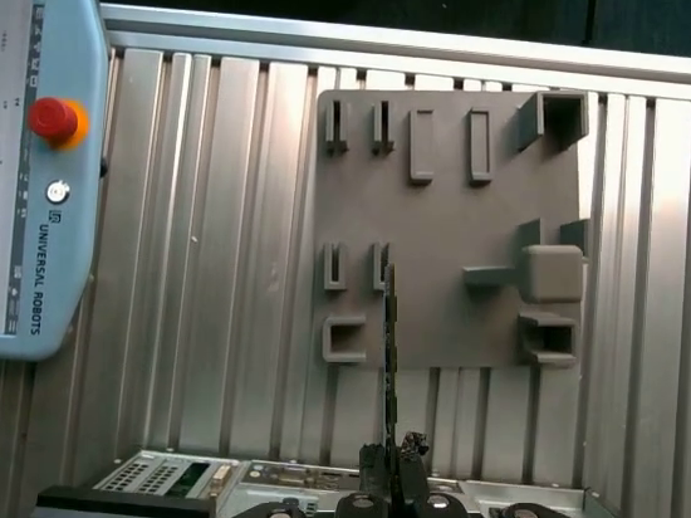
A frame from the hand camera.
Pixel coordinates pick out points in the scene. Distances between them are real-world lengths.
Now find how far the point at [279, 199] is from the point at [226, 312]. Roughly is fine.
10 centimeters

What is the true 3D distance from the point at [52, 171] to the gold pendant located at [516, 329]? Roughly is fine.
Not in frame

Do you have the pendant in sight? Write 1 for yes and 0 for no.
1

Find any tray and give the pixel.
[460, 238]

